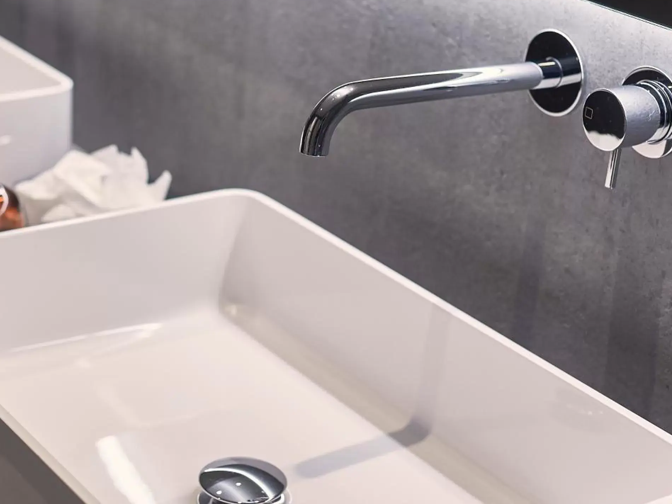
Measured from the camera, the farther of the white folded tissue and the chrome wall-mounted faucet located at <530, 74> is the white folded tissue.
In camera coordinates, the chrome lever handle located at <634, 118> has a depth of 1.42 metres.
